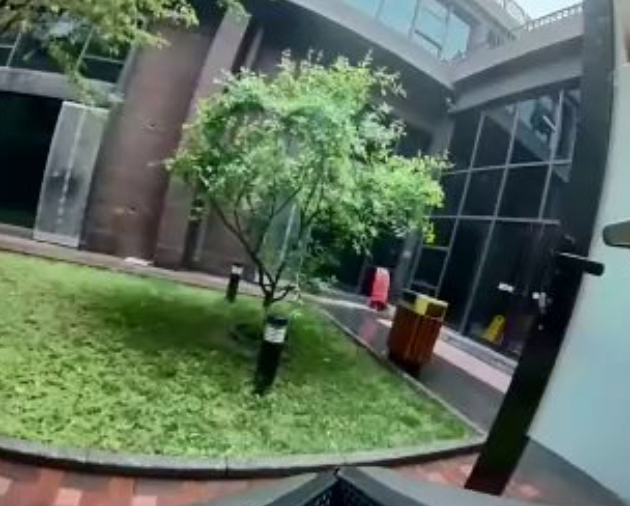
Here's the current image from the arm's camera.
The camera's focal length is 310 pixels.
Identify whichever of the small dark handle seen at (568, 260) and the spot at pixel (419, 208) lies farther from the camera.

The spot at pixel (419, 208).

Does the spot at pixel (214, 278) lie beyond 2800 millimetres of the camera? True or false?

True.

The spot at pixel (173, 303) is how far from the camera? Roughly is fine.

About 336 centimetres.

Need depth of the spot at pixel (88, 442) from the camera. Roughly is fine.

About 103 centimetres.

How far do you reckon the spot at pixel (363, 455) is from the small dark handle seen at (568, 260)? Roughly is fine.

About 143 centimetres.

